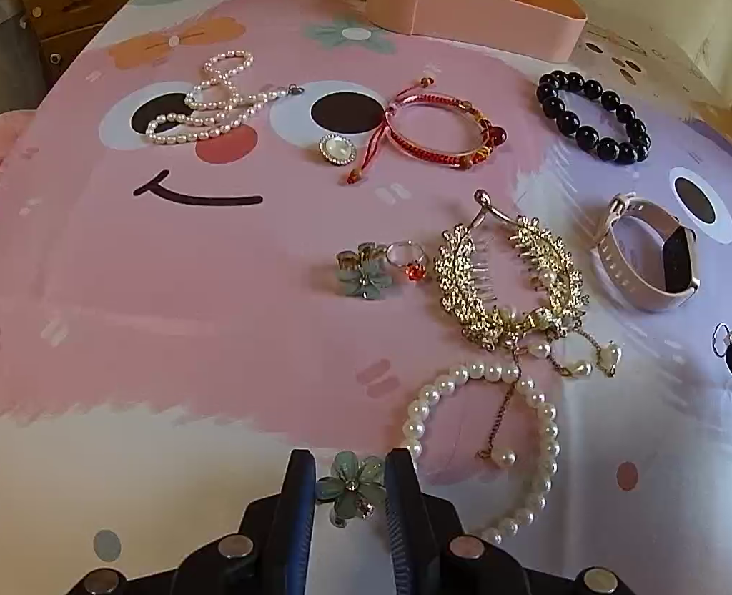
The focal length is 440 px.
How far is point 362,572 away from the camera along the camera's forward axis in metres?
0.131

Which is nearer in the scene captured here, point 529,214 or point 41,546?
point 41,546

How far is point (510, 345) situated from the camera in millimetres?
174

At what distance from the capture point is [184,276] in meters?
0.180

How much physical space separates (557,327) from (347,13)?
0.293m

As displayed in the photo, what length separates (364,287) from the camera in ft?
0.596

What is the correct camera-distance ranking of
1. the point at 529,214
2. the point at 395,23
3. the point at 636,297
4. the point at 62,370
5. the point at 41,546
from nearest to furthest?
the point at 41,546, the point at 62,370, the point at 636,297, the point at 529,214, the point at 395,23

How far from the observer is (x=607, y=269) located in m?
0.195

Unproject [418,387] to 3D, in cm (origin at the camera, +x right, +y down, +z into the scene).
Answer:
(2.0, 3.4, 16.5)

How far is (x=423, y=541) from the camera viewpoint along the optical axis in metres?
0.078

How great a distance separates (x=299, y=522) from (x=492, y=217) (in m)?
0.169

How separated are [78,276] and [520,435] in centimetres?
20.7

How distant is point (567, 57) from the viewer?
0.992 feet

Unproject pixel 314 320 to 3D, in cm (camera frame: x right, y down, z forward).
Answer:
(-2.0, 0.9, 17.5)

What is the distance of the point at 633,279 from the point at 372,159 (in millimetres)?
142

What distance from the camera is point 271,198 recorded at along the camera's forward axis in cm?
20.3

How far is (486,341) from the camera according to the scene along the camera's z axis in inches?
6.81

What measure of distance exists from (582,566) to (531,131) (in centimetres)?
23.7

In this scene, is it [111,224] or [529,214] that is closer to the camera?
[111,224]

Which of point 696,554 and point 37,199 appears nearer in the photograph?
point 696,554

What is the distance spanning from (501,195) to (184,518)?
0.206 metres

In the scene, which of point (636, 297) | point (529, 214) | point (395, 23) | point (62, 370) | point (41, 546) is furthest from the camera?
point (395, 23)

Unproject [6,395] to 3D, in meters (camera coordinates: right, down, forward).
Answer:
(-0.162, 0.038, 0.146)
